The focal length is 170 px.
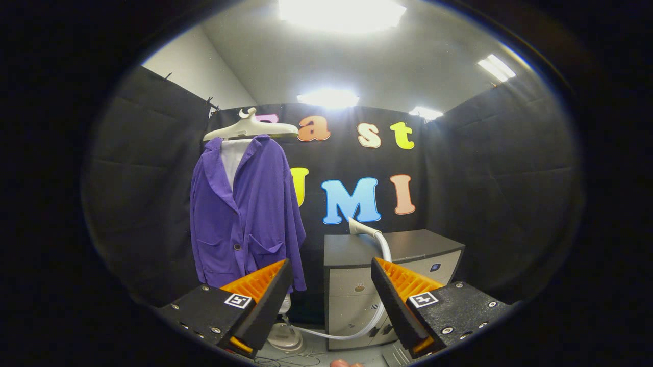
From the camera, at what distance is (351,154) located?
1103mm

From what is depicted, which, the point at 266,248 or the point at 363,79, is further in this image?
the point at 363,79

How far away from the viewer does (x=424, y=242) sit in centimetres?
54.2

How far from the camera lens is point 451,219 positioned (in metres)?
0.862

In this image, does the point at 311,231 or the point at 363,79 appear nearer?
the point at 311,231

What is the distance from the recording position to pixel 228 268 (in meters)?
0.397

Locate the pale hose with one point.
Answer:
(375,316)

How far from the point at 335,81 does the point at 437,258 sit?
11.112 ft

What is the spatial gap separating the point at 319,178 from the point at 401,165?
0.587 metres

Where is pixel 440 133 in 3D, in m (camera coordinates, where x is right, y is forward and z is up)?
(0.815, 0.994, 0.489)

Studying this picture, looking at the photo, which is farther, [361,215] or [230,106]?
[230,106]

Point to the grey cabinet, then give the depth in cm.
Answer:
(408,244), 54.1 cm

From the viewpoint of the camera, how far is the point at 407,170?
3.594ft

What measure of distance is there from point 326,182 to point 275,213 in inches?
24.43

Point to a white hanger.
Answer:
(250, 127)

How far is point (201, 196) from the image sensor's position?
16.84 inches

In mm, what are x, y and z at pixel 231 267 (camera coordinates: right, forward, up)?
(-309, 396, -276)

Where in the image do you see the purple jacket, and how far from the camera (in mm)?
[247, 209], 440 mm

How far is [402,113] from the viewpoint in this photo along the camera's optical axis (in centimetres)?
120.8

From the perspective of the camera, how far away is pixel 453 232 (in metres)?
0.826

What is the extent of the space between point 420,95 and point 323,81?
2016 millimetres
